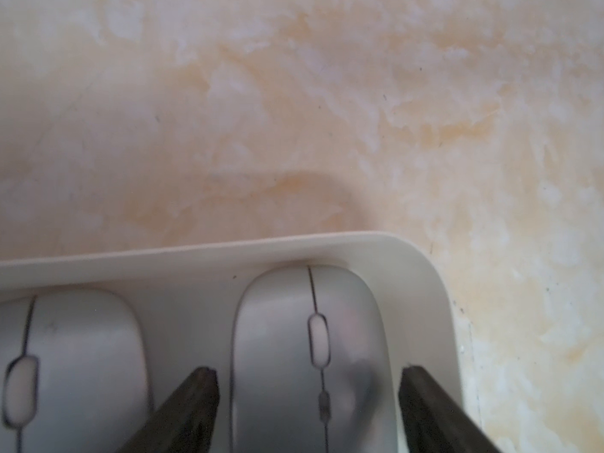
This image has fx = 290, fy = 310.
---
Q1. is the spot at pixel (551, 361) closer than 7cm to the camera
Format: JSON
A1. {"result": false}

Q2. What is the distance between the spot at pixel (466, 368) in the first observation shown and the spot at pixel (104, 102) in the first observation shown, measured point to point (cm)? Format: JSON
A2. {"result_cm": 19.2}

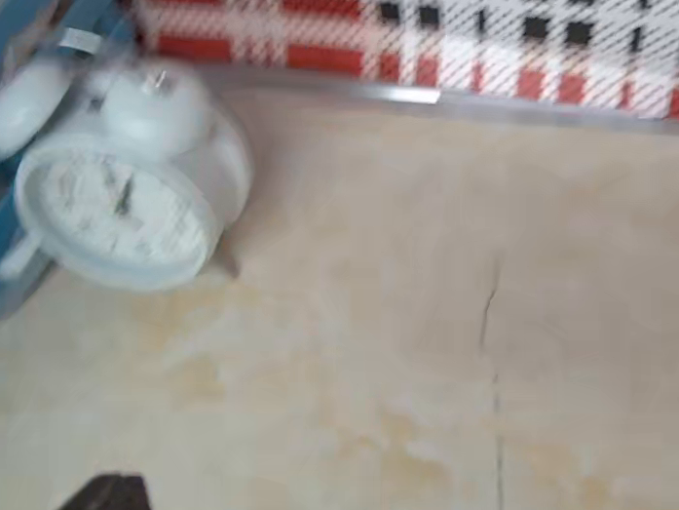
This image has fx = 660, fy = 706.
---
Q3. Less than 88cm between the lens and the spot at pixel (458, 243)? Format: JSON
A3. {"result": true}

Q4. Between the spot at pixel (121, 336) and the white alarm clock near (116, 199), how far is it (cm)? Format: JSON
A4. {"result_cm": 8.0}

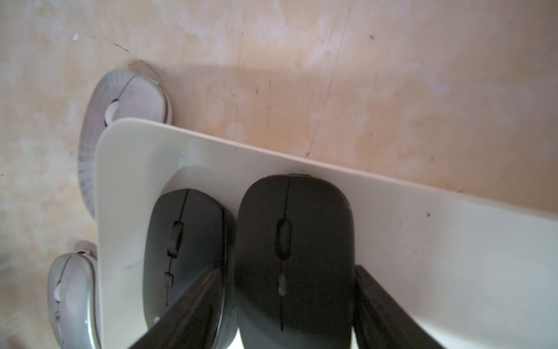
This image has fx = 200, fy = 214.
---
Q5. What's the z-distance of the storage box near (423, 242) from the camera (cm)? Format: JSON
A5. {"result_cm": 8.8}

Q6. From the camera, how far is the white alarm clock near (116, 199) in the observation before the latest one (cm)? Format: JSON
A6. {"result_cm": 36.2}

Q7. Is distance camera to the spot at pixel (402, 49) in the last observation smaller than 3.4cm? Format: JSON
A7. {"result": false}

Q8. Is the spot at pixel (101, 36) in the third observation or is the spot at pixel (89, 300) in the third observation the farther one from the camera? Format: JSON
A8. {"result": "spot at pixel (89, 300) in the third observation"}

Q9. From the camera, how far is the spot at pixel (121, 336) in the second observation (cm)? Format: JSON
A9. {"result_cm": 40.2}

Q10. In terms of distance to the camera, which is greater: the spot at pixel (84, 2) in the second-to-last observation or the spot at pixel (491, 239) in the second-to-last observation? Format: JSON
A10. {"result": "spot at pixel (84, 2) in the second-to-last observation"}

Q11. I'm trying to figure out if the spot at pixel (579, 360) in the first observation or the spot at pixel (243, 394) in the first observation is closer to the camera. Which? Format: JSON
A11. {"result": "spot at pixel (243, 394) in the first observation"}

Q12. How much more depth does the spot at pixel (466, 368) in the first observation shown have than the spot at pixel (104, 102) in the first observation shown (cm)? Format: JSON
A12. {"result_cm": 2.9}

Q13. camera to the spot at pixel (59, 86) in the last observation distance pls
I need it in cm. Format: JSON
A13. {"result_cm": 15.6}

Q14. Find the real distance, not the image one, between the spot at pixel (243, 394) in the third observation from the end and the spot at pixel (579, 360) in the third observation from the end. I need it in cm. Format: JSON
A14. {"result_cm": 18.8}

